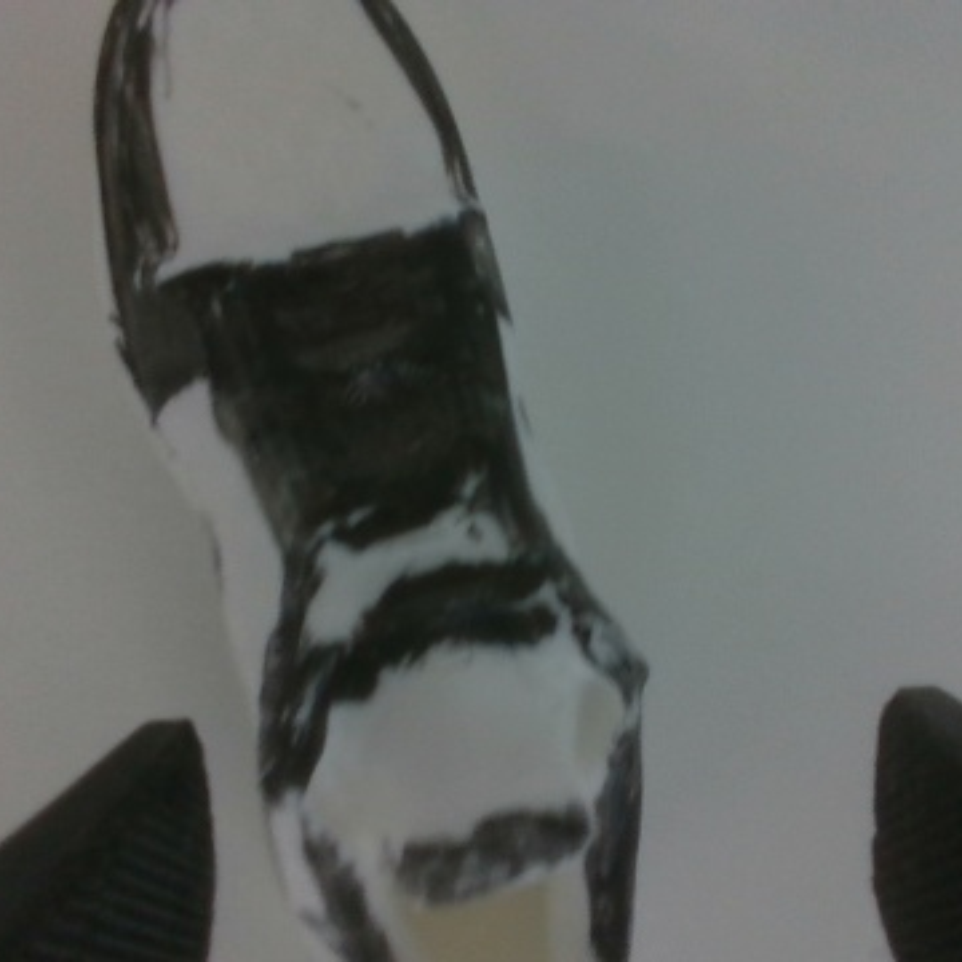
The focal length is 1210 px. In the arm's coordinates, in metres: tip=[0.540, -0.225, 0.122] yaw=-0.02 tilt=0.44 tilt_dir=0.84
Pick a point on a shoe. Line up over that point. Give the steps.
Shoe: pixel (444, 669)
Going straight down, the gripper lands at: (534, 749)
Error right in the picture ≈ -0.009 m
Error up in the picture ≈ 0.009 m
Picture right, in the arm's axes = (cos(yaw), sin(yaw)) = (cos(-0.02), sin(-0.02)) = (1.000, -0.020)
Picture up, in the arm's axes = (-sin(yaw), cos(yaw)) = (0.020, 1.000)
Move = error right × picture right + error up × picture up = -0.009 × (1.000, -0.020) + 0.009 × (0.020, 1.000) = (-0.009, 0.009) m
Goal = tip + move = (0.540, -0.225) + (-0.009, 0.009) = (0.531, -0.216) m
Distance to move = √((-0.009)² + 0.009²) = 0.013 m
Lined up before moving (within 0.02 m)? 0.013 < 0.02, so yes
